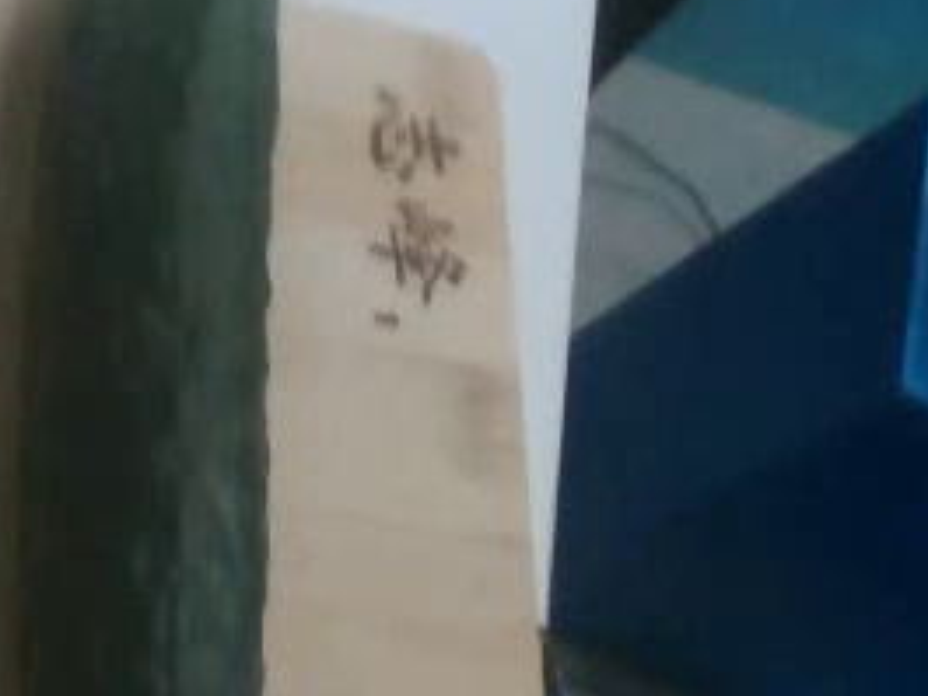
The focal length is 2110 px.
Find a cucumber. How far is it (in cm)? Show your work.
Location: (145, 267)
Endpoints: (23, 480), (265, 483)
Span in pixels = √((265 − 23)² + (483 − 480)²) = 242 px
True span ≈ 3.7 cm
Distance from the camera = focal length × true span / span in pixels = 2110 × 3.7 / 242 = 32.3 cm
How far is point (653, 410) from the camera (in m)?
0.96
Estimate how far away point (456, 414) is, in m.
0.38
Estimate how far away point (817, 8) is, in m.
1.15
